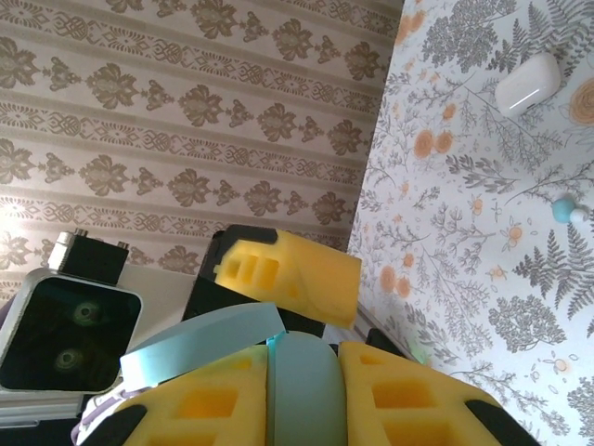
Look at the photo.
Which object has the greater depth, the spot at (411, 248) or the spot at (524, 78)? Seen from the camera, of the spot at (411, 248) and the spot at (524, 78) the further one is the spot at (411, 248).
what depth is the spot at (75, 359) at The spot at (75, 359) appears at a camera distance of 14 cm.
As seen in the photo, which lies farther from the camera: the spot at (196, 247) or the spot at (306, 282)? Out of the spot at (196, 247) and the spot at (306, 282), the one further from the camera is the spot at (196, 247).
